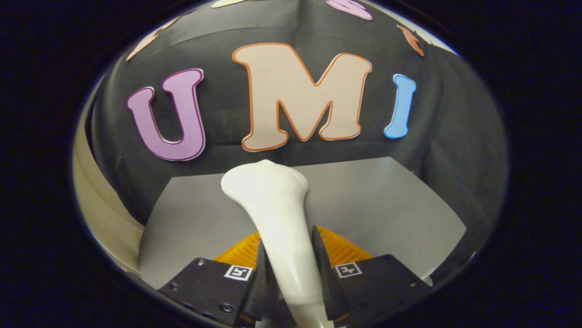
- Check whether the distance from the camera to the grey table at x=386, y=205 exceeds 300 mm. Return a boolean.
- False
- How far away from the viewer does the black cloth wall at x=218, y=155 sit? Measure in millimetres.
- Around 374 mm.
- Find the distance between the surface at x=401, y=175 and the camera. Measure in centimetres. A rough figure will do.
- Around 28 cm.
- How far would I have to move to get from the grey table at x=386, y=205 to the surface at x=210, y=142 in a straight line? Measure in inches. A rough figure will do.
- Around 17 in.
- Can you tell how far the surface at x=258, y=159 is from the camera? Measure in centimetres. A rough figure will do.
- Around 41 cm.
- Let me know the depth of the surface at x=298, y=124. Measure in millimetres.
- Around 371 mm.
